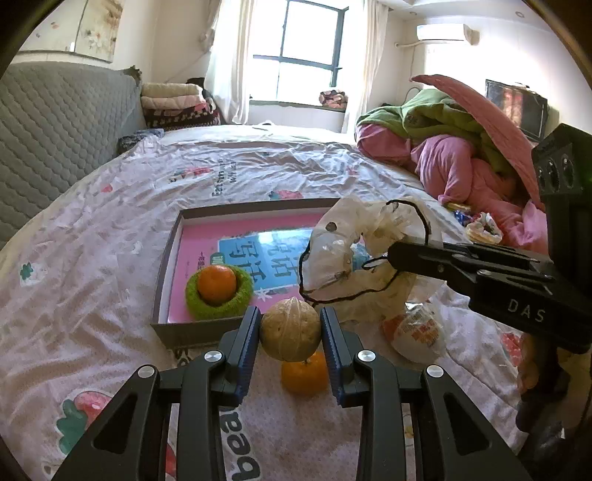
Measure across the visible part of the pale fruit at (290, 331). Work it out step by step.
Real size ~ 3.3 cm
Edges: (290, 298), (290, 362)
Size in pixels = 362 - 298 = 64 px
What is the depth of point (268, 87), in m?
2.695
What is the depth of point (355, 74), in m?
2.286
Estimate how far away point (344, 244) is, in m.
0.150
